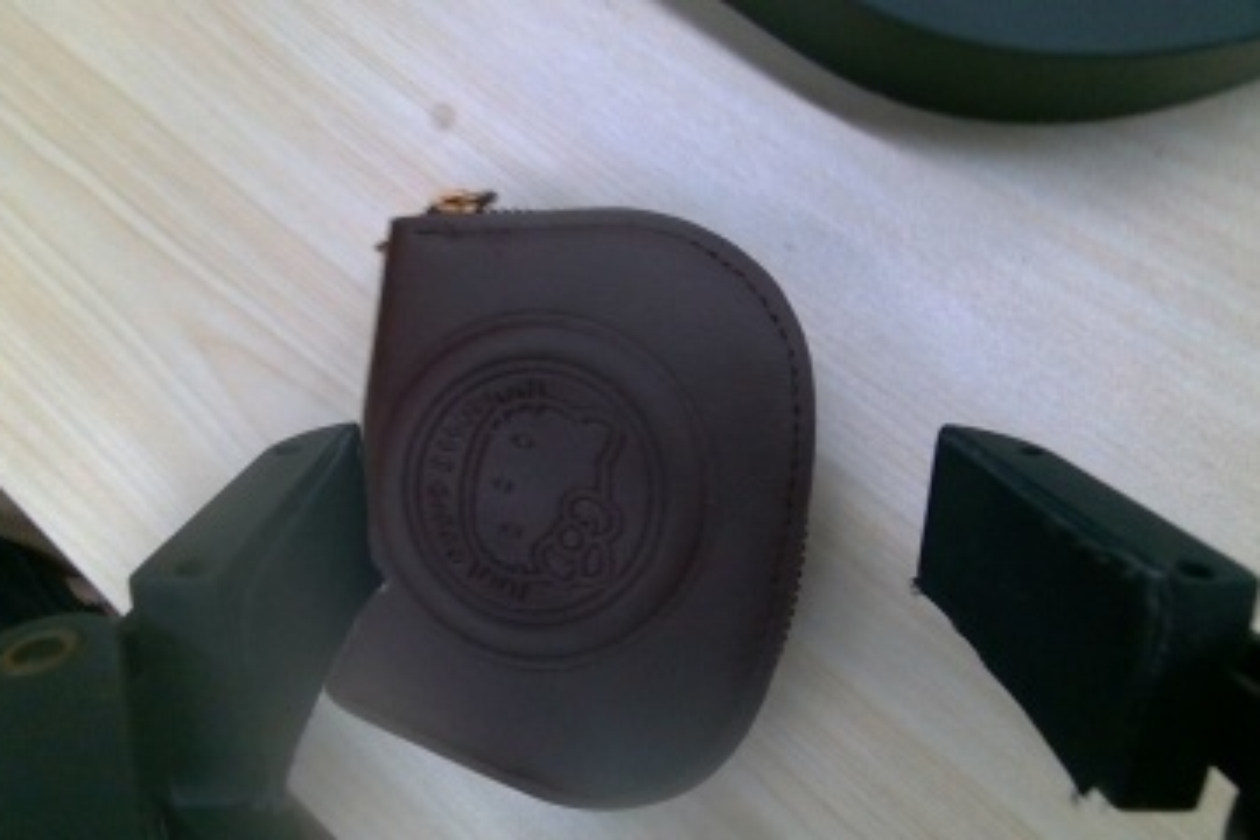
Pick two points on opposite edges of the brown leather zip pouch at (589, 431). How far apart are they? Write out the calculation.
Actual span ≈ 10.7 cm
Endpoints: (542, 797), (619, 210)
Apparent span = √((619 - 542)² + (797 - 210)²) = 592 px
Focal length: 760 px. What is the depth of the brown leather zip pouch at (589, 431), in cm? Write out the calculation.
Distance = focal length · actual span / apparent span = 760 · 10.7 / 592 = 13.7 cm
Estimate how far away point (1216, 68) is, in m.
0.117
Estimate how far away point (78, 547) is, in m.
0.200
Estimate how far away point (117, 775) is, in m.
0.049
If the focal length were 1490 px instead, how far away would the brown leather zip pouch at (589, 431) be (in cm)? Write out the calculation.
Distance = focal length · actual span / apparent span = 1490 · 10.7 / 592 = 26.9 cm
